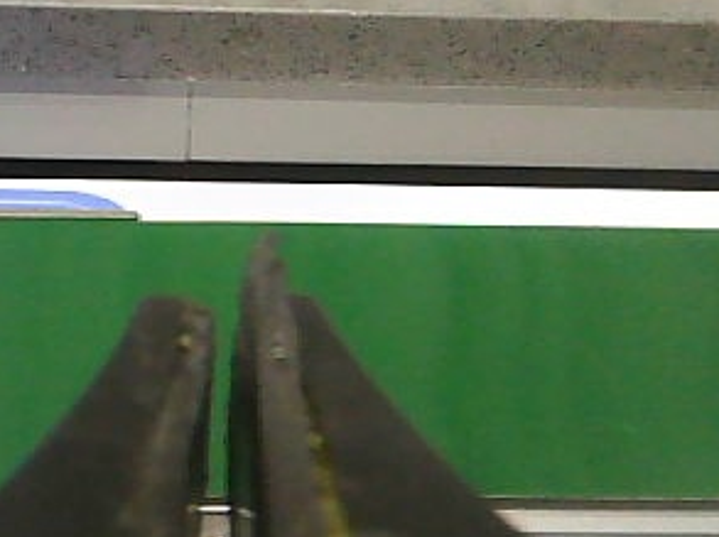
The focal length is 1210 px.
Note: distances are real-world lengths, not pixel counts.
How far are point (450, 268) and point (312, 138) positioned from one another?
0.675 ft

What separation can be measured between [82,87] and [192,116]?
0.185ft

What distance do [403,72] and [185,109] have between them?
0.109m

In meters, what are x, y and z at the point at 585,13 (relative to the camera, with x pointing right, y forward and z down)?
(0.109, 0.589, -0.123)

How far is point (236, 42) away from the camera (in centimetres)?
57.2

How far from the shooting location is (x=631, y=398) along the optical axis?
36.5 centimetres

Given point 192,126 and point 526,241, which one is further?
point 192,126

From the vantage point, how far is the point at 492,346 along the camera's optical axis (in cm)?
38.2

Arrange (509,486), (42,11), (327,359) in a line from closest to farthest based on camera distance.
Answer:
(327,359)
(509,486)
(42,11)

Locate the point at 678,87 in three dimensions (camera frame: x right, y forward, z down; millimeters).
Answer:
(156, 611, -90)

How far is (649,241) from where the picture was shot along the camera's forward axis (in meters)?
0.448

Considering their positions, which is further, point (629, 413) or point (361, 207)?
point (361, 207)

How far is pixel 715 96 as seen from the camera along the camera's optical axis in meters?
0.615

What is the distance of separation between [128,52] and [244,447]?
1.591 feet

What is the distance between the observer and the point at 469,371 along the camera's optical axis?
36.9 cm

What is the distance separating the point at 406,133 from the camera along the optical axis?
2.009 ft

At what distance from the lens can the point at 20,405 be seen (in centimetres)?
33.7

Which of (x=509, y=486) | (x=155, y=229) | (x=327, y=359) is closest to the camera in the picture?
(x=327, y=359)

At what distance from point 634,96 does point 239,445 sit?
1.732ft

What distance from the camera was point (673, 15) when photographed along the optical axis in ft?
1.944

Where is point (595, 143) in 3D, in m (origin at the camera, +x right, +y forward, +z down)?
(0.119, 0.626, -0.064)

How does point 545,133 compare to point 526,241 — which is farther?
point 545,133

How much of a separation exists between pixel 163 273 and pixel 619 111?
301mm
